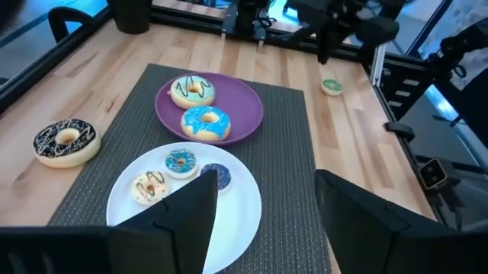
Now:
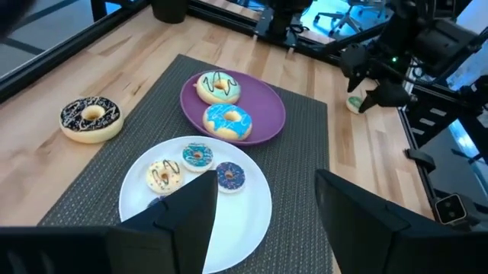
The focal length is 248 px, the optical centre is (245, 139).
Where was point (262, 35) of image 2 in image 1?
[230, 32]
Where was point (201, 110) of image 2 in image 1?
[178, 116]
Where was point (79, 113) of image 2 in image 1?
[53, 139]
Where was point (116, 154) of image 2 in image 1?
[98, 174]
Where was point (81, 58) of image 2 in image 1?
[48, 83]
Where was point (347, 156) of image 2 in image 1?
[329, 139]
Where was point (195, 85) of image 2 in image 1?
[169, 92]
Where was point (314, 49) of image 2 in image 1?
[283, 39]
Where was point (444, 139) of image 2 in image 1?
[423, 107]
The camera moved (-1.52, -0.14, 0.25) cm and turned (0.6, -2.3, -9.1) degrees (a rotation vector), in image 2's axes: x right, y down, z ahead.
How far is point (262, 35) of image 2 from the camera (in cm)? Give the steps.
In image 1: (230, 32)
Lens distortion: small
With the camera's turn undone = (230, 32) rotated by (-0.6, 2.3, 9.1) degrees = (257, 35)
Parallax in x = 257 − 262 = -5 px, too small to triangulate
Estimated depth ≈ 67.9 cm
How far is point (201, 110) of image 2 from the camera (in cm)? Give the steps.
In image 1: (178, 116)
Lens distortion: small
With the camera's turn undone = (178, 116) rotated by (-0.6, 2.3, 9.1) degrees = (193, 109)
Parallax in x = 193 − 201 = -8 px, too small to triangulate
Estimated depth ≈ 44.6 cm
